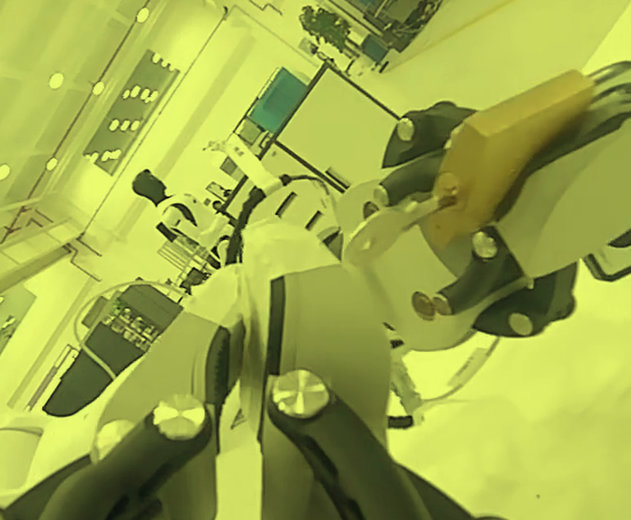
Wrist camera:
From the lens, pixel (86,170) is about 6.8 metres away.
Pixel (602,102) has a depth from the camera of 0.2 metres.
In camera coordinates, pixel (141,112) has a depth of 6.7 metres.
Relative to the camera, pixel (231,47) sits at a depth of 6.8 metres.
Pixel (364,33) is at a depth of 6.6 metres.
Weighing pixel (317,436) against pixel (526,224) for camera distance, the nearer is pixel (317,436).
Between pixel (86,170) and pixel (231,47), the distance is 2.5 metres.
